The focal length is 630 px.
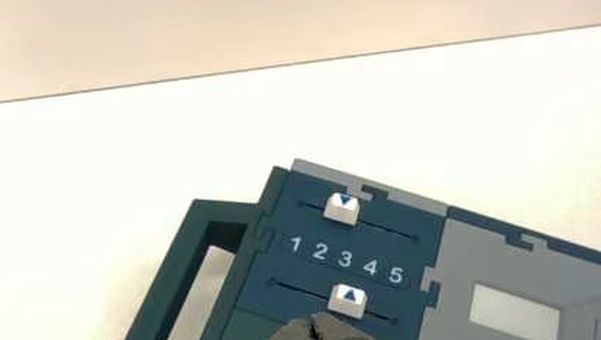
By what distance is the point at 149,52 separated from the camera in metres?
0.515

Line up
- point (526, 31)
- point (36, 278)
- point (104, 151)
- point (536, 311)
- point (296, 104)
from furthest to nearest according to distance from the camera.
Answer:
point (526, 31) > point (296, 104) > point (104, 151) > point (36, 278) > point (536, 311)

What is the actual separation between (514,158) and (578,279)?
0.180m

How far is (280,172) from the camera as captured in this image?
391mm

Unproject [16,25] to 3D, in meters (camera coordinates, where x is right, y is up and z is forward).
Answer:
(-0.209, 0.106, 0.464)

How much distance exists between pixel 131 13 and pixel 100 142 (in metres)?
0.102

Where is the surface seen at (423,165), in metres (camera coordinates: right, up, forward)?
(0.099, 0.003, 0.517)

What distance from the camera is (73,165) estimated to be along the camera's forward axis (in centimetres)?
48.4

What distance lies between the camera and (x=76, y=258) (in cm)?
43.6

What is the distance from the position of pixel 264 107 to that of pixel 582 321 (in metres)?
0.299

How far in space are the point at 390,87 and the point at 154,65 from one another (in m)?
0.204

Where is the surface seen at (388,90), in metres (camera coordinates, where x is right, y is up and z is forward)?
(0.076, 0.068, 0.563)

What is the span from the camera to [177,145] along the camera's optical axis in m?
0.505

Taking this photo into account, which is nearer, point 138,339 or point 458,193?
point 138,339

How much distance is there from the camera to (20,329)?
1.316ft

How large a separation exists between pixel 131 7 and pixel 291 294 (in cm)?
26.4

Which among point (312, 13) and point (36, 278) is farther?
point (312, 13)

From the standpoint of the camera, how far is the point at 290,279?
34.8 centimetres

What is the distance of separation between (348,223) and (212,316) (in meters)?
0.098

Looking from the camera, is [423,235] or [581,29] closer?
[423,235]

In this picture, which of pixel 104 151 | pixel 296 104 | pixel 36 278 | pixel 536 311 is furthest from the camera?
pixel 296 104

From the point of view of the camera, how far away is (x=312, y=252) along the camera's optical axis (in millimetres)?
360

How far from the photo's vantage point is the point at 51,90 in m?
0.517
